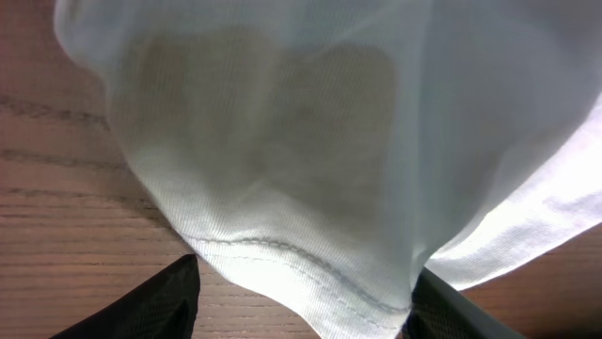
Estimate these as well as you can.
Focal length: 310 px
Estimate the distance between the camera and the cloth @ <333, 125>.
around 0.063 metres
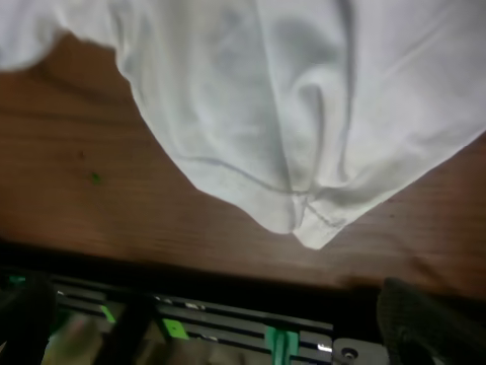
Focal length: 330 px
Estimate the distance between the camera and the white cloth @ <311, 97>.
around 0.129 metres
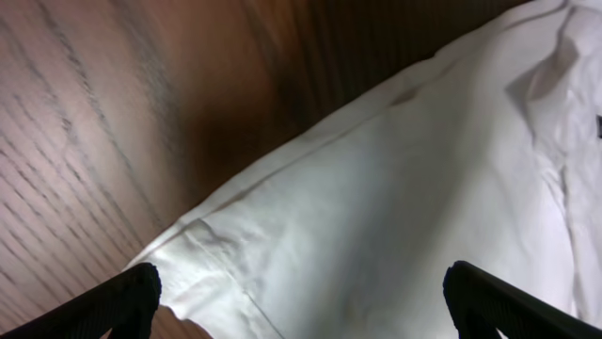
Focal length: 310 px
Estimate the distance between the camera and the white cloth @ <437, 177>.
around 0.182 metres
